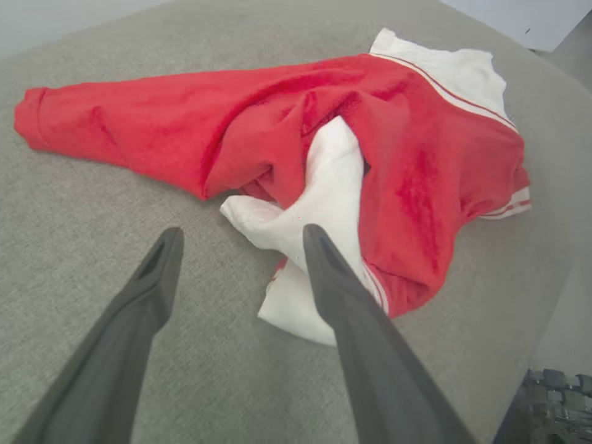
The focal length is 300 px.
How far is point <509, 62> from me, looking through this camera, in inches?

Around 14.9 in

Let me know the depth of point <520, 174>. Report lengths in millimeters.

Around 257 mm

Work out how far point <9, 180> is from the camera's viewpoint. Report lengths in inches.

Around 6.8 in

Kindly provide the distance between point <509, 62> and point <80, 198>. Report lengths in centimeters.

Around 47.7 cm

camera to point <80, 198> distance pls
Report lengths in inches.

Around 7.0 in

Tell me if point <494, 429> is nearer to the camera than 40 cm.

Yes

